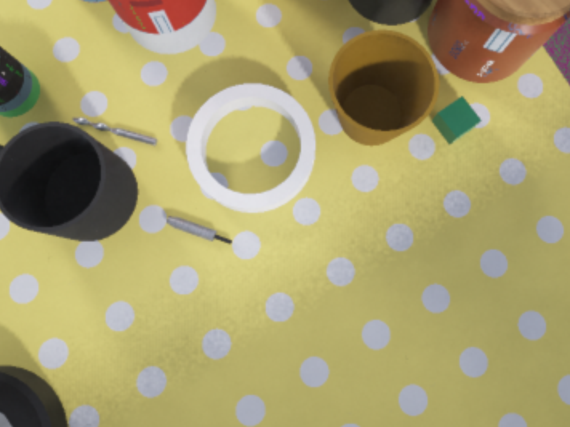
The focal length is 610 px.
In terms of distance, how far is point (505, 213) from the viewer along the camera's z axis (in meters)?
0.475

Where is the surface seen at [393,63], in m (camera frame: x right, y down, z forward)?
(0.081, -0.113, 0.446)

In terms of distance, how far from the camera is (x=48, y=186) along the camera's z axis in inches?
19.04

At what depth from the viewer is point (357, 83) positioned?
480 millimetres

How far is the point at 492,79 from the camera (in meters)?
0.473

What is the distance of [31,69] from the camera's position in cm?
50.0

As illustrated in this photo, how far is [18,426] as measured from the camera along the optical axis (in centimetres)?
43.3

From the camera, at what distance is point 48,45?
0.502m

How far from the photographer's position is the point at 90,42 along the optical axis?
501 millimetres

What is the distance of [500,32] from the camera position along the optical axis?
390 mm

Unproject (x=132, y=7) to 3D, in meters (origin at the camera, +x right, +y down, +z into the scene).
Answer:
(-0.105, -0.142, 0.415)
